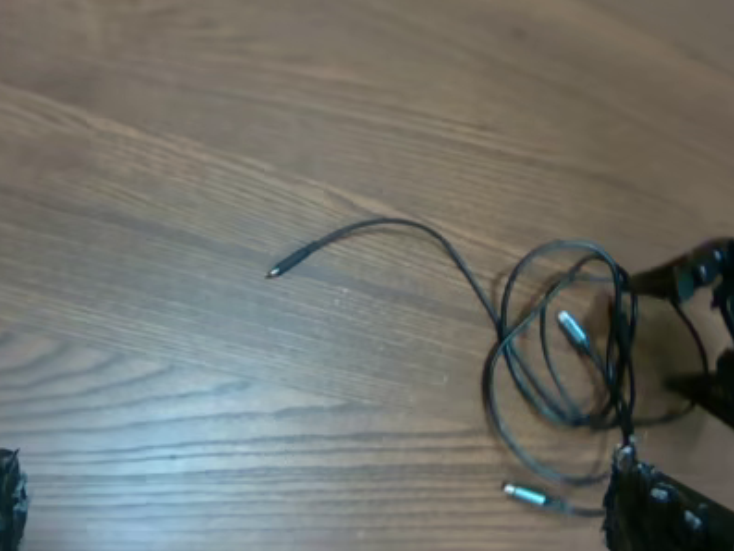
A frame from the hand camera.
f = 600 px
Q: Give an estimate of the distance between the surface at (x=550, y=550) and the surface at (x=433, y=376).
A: approximately 14.6 centimeters
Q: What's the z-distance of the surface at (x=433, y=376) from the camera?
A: approximately 44.3 centimeters
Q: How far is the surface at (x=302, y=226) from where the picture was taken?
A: approximately 44.0 centimeters
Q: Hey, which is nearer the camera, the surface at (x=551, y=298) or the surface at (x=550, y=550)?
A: the surface at (x=550, y=550)
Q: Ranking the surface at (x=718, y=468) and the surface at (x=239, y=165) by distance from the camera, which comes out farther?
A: the surface at (x=718, y=468)
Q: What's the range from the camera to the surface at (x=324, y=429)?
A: approximately 39.0 centimeters
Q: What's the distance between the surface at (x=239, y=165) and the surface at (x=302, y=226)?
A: approximately 6.4 centimeters
